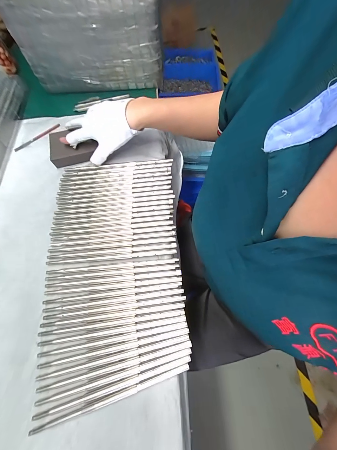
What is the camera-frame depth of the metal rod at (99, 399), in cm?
26.1
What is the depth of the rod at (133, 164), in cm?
39.7
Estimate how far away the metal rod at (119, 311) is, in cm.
29.5
